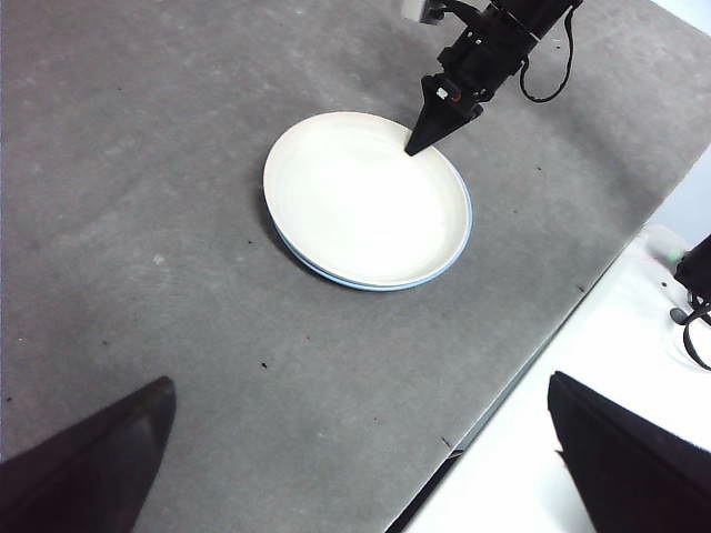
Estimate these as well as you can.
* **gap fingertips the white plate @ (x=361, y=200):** 40 centimetres
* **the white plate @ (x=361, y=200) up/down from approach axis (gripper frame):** down 4 centimetres
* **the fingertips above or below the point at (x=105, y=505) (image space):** above
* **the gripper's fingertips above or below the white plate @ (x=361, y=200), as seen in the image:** below
